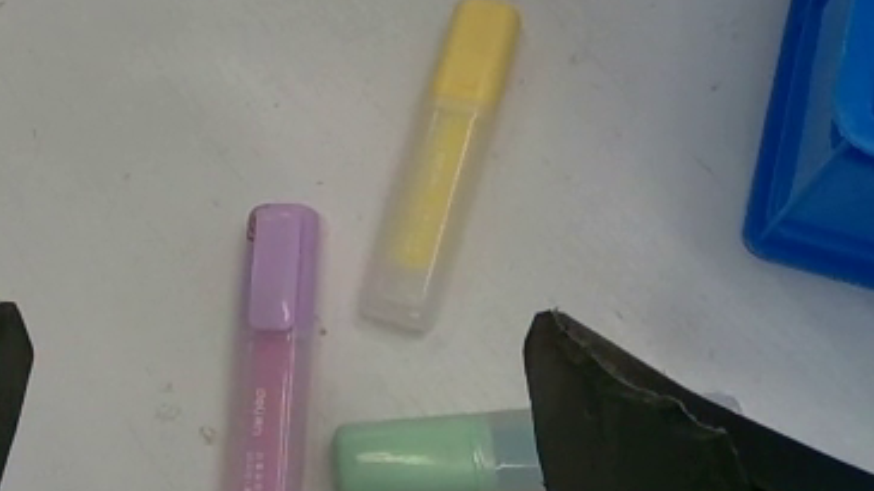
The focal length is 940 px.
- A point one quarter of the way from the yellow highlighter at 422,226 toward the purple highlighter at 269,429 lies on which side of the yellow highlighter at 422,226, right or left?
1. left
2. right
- 1
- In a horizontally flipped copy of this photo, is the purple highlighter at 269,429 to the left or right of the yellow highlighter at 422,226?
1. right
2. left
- 1
